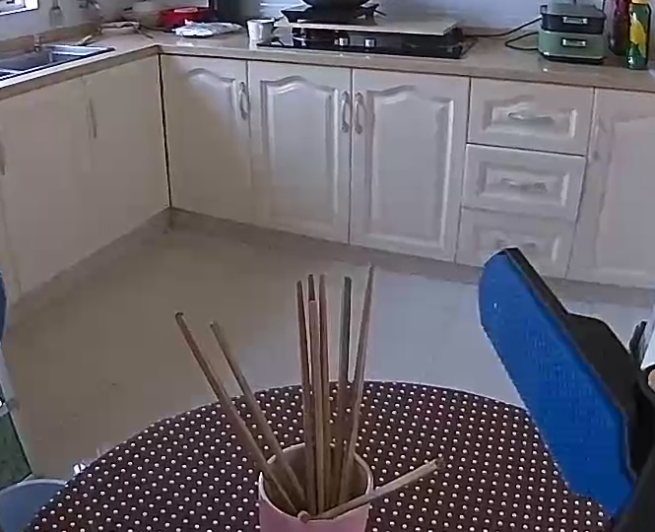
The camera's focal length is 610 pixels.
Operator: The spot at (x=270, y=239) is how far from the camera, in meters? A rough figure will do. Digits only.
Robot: 2.35
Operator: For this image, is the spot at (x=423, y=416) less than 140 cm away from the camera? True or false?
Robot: true
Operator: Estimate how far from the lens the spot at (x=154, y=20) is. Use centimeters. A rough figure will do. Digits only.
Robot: 251
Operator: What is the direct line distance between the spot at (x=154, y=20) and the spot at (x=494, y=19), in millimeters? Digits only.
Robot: 1507
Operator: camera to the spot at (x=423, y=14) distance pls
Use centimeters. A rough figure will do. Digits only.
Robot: 219
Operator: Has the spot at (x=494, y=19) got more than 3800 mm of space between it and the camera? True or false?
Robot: false
